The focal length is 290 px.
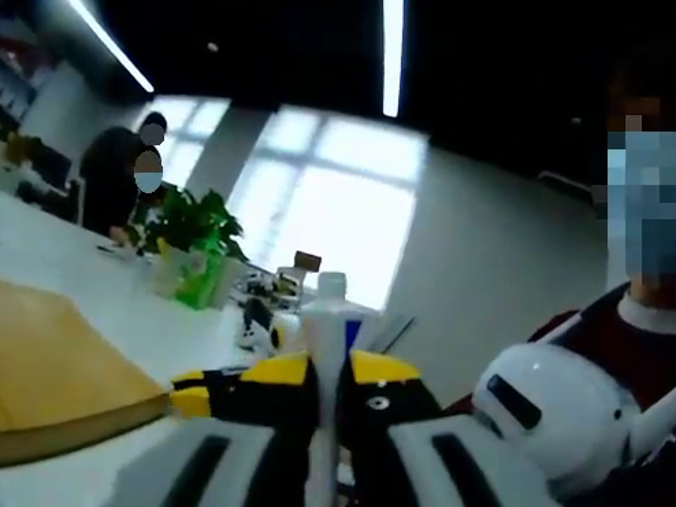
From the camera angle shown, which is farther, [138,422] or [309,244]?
[309,244]

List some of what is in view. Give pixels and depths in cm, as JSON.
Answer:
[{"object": "toothpaste tube", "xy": [326, 352], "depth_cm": 10.9}]

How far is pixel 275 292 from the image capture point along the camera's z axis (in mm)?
1236

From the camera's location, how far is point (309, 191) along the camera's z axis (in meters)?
2.68

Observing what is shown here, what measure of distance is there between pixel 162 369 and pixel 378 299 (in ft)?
7.07

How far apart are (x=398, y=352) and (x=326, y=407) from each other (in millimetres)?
2315

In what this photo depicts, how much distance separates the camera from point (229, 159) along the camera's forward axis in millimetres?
2882

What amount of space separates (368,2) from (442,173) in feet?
5.58

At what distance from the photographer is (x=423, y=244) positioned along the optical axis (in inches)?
95.05

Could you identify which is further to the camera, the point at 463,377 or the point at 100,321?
the point at 463,377

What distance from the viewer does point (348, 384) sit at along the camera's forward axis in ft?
0.34

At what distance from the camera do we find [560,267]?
2142mm

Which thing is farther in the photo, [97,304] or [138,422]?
[97,304]

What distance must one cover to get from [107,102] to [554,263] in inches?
285.90

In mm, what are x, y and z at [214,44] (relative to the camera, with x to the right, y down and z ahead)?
(-1184, -1955, 1998)

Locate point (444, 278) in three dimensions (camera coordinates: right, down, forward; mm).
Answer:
(900, 227, 2319)

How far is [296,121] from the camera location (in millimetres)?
2890

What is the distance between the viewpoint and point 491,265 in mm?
2277
